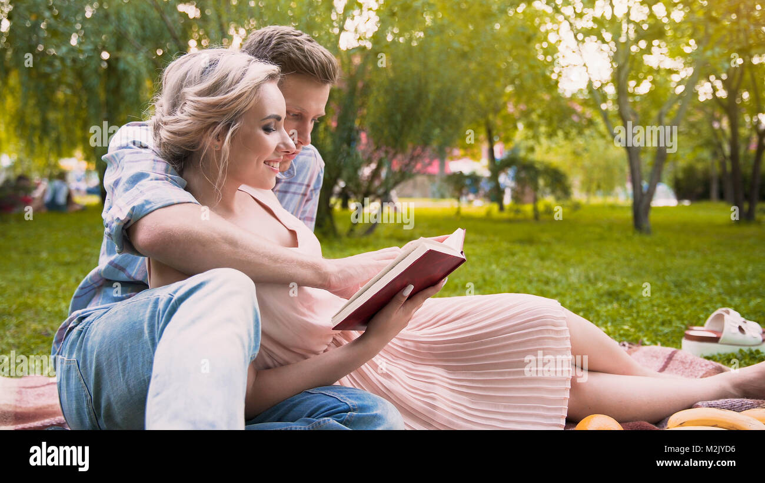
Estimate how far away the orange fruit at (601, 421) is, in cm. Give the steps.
Edges: (574, 427), (622, 427)
Real size ≈ 17.0 cm
Size in the image = 622 - 574 = 48 px
Focal length ≈ 630 px
Distance from the camera = focal length * real size / size in the image = 630 * 17.0 / 48 = 223.1 cm
